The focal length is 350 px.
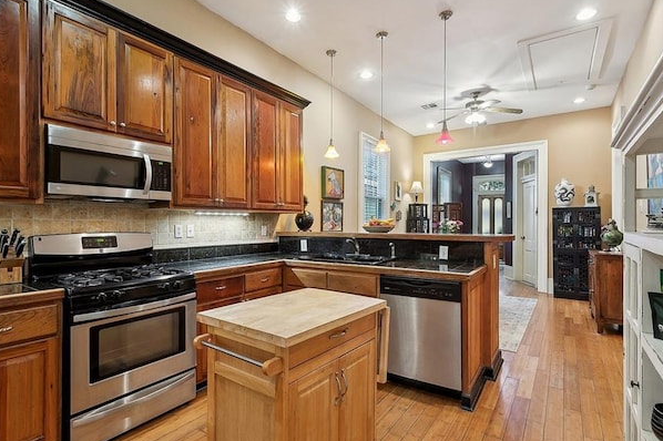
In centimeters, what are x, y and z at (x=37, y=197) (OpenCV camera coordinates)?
(-170, -13, 202)

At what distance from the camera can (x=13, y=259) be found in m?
1.94

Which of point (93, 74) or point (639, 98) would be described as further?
point (93, 74)

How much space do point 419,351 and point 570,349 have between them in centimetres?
200

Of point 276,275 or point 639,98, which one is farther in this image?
point 276,275

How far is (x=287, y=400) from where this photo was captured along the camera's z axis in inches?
47.3

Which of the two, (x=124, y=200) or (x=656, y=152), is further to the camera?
(x=124, y=200)

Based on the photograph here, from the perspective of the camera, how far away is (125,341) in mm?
2091

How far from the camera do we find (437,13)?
341 centimetres

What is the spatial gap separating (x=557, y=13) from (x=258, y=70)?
119 inches

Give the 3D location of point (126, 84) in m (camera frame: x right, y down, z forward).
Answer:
(-1.42, -0.94, 2.43)

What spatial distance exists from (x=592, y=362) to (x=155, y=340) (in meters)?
3.64

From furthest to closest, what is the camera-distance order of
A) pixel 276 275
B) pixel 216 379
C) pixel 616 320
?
pixel 616 320 > pixel 276 275 > pixel 216 379

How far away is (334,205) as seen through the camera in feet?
16.5

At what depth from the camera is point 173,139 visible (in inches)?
107

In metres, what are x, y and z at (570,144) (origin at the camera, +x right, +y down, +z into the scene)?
(4.15, -1.32, 6.18)

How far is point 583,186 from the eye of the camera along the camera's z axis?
238 inches

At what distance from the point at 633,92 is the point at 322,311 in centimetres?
466

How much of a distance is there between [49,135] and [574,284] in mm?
6963

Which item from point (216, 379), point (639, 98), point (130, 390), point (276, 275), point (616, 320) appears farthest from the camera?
point (616, 320)

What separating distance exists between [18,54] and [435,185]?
23.9ft

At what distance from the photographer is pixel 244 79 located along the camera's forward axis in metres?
3.31

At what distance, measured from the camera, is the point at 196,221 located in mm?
3290
